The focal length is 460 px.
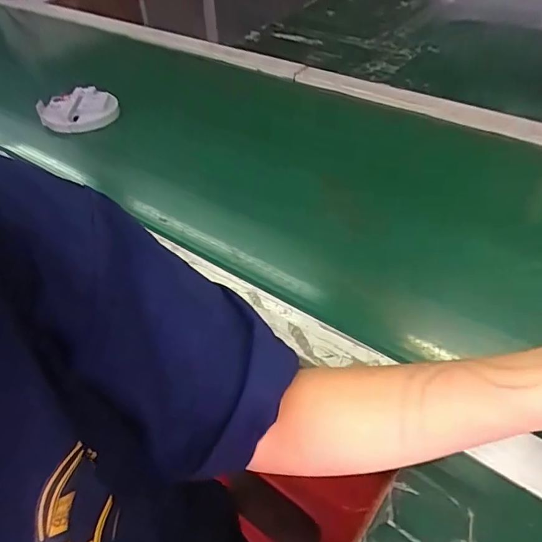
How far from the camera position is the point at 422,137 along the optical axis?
669 millimetres

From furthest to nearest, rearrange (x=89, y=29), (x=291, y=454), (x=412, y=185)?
1. (x=89, y=29)
2. (x=412, y=185)
3. (x=291, y=454)

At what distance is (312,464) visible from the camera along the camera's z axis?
30.2cm

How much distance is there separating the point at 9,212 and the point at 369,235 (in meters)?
0.705

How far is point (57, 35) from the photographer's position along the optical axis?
3.245ft

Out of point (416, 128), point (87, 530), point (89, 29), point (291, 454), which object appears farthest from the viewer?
point (89, 29)

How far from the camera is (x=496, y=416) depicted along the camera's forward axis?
251mm

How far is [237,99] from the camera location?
826mm

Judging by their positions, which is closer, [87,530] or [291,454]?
[87,530]

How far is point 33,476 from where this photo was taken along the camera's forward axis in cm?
20.4

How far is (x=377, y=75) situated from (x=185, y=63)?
1.205 feet

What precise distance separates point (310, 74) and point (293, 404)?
0.601 m

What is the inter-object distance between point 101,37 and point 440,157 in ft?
2.386

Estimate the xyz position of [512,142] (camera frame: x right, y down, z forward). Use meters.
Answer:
(0.311, -0.166, 0.599)

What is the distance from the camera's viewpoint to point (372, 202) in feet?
2.606

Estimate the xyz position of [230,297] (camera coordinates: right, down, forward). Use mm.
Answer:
(-29, 19, 332)

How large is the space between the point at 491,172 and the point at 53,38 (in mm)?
911

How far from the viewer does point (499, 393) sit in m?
0.245

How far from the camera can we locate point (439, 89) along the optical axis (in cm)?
71.6

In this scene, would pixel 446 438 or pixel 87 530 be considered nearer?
pixel 87 530

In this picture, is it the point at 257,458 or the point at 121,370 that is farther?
the point at 257,458

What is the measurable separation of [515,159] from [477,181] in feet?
0.219

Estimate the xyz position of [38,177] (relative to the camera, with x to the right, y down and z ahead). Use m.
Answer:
(-0.116, -0.047, 0.231)
